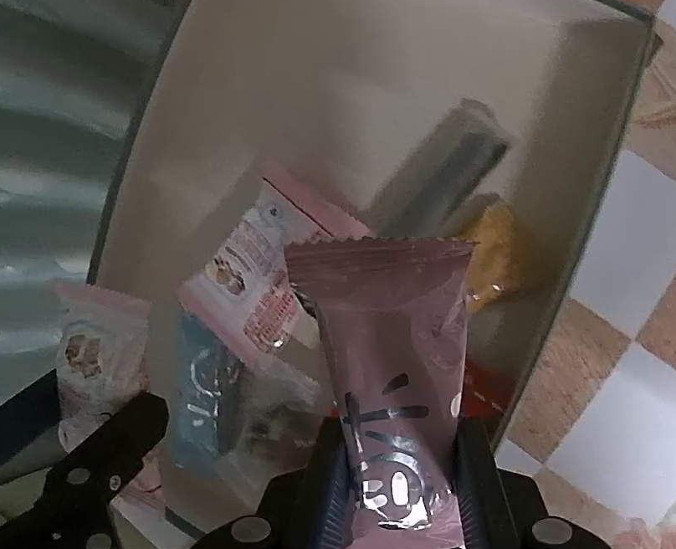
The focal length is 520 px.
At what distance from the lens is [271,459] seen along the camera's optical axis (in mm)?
223

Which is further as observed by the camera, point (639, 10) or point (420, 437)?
point (639, 10)

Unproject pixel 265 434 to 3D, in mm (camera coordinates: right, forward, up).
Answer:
(-34, 224, -71)

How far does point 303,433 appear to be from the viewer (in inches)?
8.54

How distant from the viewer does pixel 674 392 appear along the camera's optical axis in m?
0.177

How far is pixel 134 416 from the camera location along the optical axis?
160mm

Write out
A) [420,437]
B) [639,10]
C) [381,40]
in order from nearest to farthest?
[420,437] → [639,10] → [381,40]

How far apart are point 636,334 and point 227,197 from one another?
197 millimetres

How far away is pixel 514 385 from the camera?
7.62 inches

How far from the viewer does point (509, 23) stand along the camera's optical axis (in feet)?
0.652

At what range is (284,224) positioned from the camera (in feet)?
0.714

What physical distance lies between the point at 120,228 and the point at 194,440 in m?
0.114

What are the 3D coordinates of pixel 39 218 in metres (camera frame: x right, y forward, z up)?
(-0.527, 0.797, 0.101)

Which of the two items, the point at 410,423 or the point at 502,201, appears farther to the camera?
the point at 502,201

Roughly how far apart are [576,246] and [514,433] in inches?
3.32

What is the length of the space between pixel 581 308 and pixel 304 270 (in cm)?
13.2

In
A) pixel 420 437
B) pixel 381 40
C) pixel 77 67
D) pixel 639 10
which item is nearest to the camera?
pixel 420 437

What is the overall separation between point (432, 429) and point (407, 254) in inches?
1.55

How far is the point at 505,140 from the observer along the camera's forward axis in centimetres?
19.1

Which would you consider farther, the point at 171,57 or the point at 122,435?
the point at 171,57

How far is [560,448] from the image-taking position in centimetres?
19.6

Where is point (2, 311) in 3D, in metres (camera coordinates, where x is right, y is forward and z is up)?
(-0.603, 0.779, -0.060)

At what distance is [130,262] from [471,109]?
0.188 metres
